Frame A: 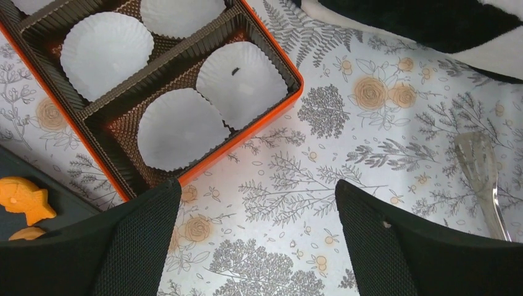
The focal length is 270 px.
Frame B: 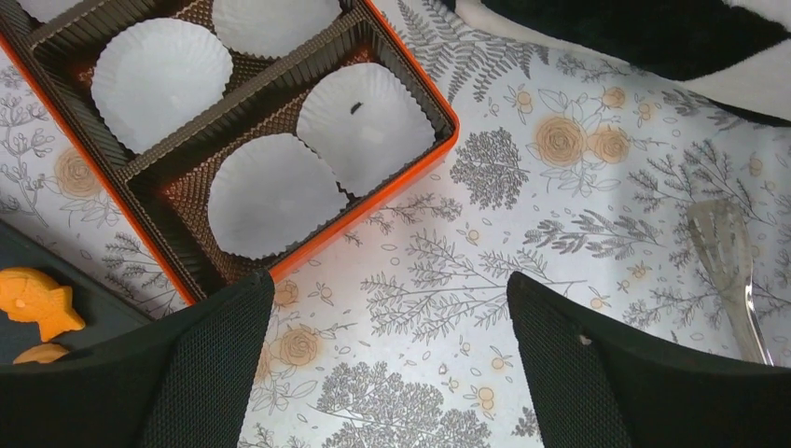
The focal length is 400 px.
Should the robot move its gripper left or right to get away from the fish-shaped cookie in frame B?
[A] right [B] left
[A]
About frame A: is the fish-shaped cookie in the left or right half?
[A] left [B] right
[A]
